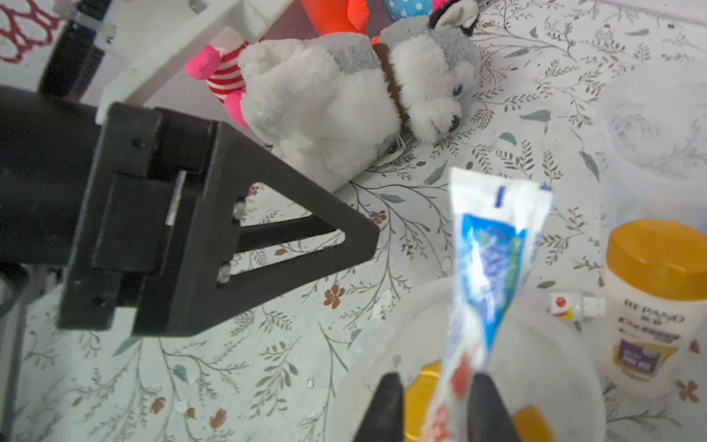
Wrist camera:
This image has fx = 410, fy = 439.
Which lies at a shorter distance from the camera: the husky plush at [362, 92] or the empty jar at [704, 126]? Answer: The empty jar
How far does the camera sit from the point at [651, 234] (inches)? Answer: 5.7 in
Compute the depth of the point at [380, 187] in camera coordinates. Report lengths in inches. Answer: 15.9 in
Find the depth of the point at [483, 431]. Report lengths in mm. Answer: 76 mm
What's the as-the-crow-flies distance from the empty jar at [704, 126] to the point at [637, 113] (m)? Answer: 0.028 m
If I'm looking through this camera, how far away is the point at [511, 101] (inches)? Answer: 15.9 in
